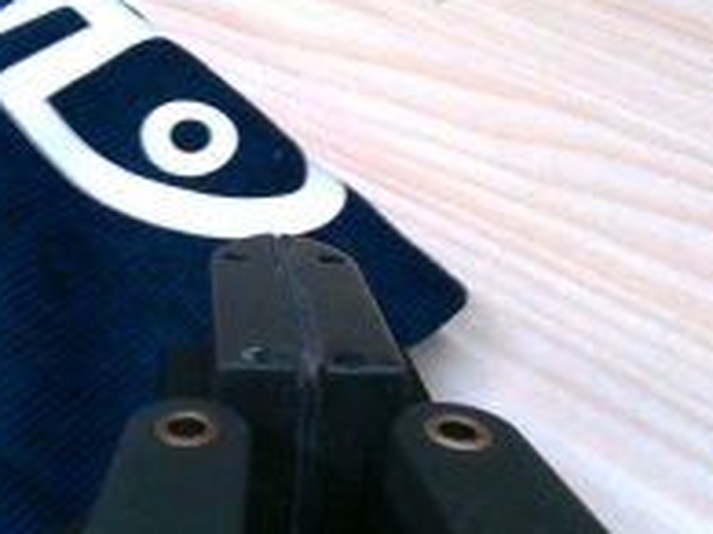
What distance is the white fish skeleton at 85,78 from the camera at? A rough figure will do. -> 0.16 m
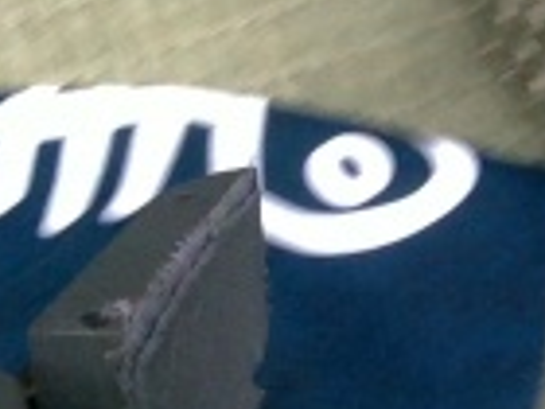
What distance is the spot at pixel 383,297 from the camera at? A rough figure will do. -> 0.24 m
